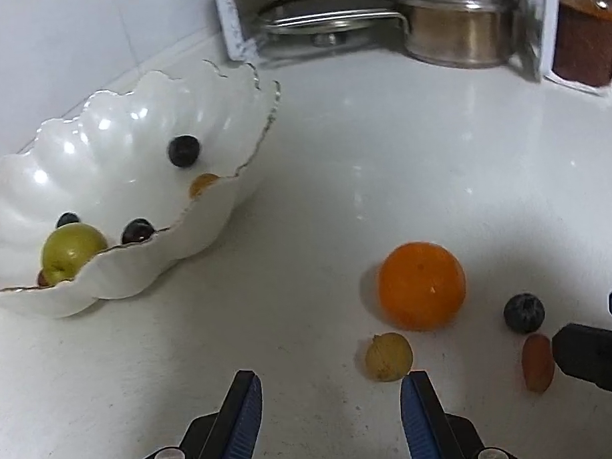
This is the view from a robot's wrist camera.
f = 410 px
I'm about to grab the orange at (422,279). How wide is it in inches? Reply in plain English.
The orange at (422,279) is roughly 1.7in across.

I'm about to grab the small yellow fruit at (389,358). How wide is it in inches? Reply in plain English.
The small yellow fruit at (389,358) is roughly 0.9in across.

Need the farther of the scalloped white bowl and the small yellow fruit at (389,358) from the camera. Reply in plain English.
Of the pair the scalloped white bowl and the small yellow fruit at (389,358), the one farther out is the scalloped white bowl.

